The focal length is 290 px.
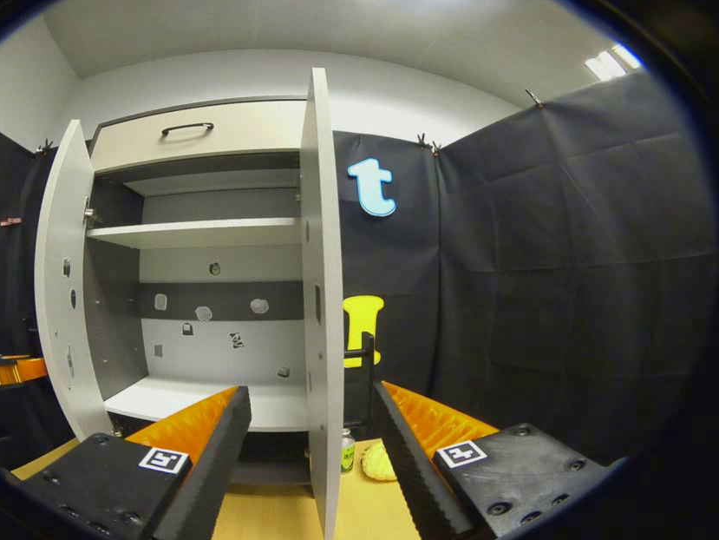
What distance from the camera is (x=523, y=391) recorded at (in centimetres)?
74.9

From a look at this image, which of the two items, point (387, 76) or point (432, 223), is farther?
point (387, 76)

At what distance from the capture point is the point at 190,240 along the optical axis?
0.539 m

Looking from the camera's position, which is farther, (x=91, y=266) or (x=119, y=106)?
(x=119, y=106)

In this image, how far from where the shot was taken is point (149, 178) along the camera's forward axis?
18.18 inches

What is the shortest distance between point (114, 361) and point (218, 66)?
191.9cm

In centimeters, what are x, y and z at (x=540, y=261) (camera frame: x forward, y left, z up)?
(79.6, -61.6, 2.5)

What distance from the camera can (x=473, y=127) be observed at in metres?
1.744

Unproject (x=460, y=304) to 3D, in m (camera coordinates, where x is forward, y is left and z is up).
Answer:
(1.073, -0.411, -0.155)

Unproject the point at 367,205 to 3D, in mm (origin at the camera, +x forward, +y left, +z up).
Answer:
(1070, -36, 286)

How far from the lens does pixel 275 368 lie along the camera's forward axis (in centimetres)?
75.2

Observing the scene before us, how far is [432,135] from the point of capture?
54.66 inches

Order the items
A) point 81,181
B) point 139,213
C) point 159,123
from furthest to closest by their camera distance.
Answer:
1. point 139,213
2. point 159,123
3. point 81,181

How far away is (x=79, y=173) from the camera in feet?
0.889

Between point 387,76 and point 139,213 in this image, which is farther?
point 387,76

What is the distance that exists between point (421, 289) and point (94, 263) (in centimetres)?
110.4

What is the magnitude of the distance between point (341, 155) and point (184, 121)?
29.02 inches

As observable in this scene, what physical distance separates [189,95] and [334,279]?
5.507ft

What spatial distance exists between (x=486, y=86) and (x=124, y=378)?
11.601 ft

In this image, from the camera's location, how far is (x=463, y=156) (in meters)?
1.123

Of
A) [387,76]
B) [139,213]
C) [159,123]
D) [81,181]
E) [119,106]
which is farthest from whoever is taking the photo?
[387,76]

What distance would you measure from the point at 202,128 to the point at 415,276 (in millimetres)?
950

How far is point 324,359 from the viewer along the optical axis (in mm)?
239
